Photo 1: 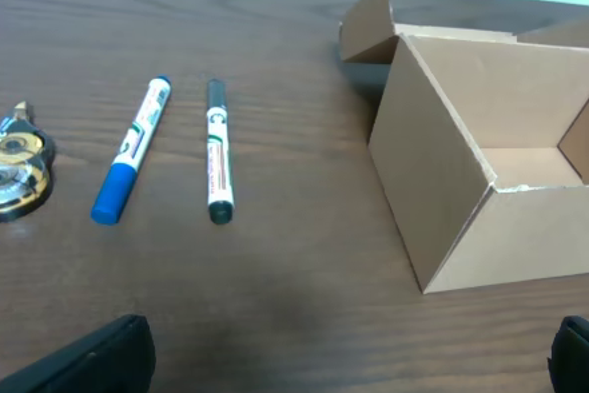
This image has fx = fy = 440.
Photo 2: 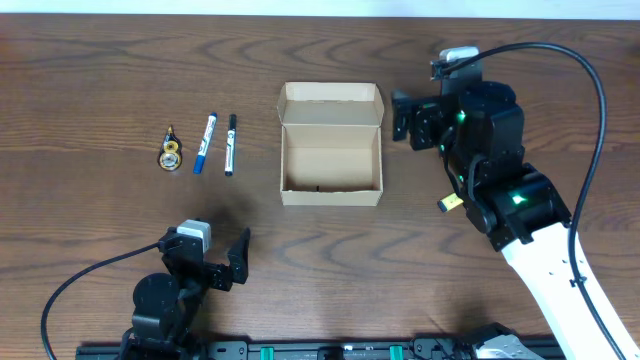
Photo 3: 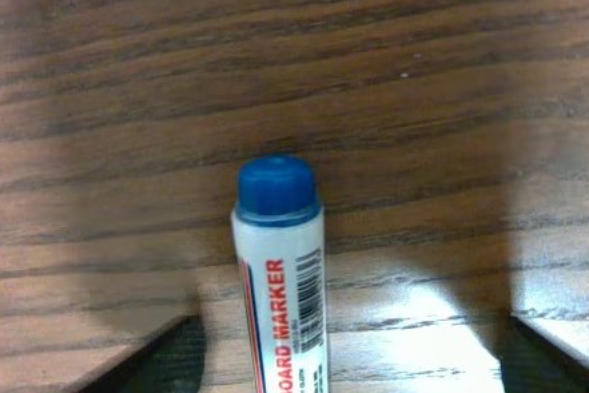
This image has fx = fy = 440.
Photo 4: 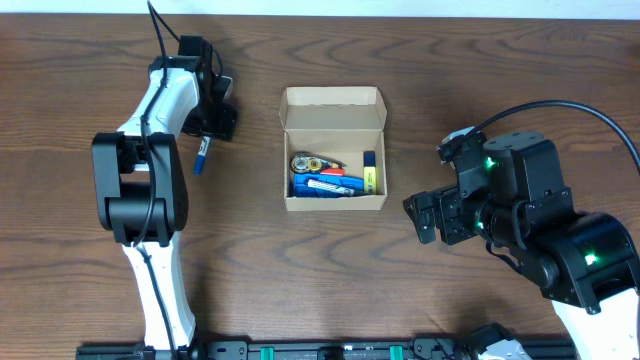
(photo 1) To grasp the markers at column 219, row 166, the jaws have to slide left.
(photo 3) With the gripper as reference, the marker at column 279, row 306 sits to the left.
